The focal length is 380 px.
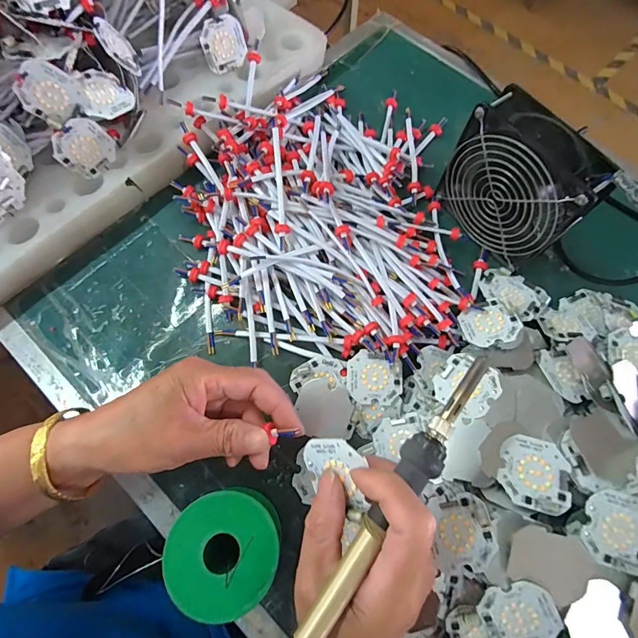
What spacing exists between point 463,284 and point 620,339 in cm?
13.6

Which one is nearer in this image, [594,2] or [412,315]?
[412,315]

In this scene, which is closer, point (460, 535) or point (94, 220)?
point (460, 535)

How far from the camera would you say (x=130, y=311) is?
0.359 meters

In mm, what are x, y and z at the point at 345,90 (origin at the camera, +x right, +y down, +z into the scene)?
(32, -277, 462)

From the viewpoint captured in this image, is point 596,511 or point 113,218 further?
point 113,218

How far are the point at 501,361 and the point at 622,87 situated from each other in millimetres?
1900

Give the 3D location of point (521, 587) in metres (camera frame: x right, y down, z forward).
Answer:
(0.131, 0.173, 0.246)

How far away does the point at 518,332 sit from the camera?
0.320 metres

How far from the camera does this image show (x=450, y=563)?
0.258 metres

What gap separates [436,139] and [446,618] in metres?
0.453

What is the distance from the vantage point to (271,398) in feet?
0.801

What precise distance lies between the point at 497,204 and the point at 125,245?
356 millimetres

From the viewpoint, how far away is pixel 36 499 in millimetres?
240

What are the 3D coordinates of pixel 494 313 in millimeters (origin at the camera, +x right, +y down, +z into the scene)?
(154, -5, 336)

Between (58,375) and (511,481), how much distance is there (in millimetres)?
374

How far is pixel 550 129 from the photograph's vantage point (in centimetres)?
30.1

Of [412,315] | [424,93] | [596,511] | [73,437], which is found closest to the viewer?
[73,437]

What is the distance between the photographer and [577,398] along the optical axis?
0.300 m

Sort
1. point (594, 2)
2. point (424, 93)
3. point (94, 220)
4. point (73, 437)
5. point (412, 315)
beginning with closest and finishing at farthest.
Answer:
point (73, 437)
point (412, 315)
point (94, 220)
point (424, 93)
point (594, 2)

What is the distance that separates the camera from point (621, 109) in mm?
1497

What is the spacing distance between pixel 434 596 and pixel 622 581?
0.393ft

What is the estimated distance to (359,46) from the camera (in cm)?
49.2
